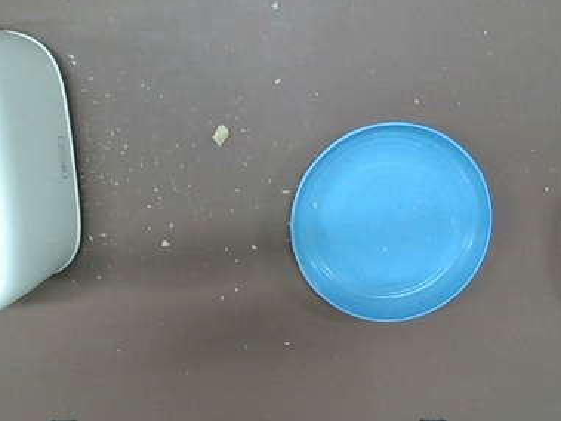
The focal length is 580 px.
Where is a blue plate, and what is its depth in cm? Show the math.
Pixel: (392, 212)
Edge pixels: (290, 222), (490, 222)
Span in pixels = 490 - 290 = 200 px
Actual span: about 20.0 cm
Distance from the camera = focal length * actual span / span in pixels = 580 * 20.0 / 200 = 58.0 cm
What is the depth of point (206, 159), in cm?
56.7
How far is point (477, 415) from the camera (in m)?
0.63
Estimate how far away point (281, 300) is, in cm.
59.6
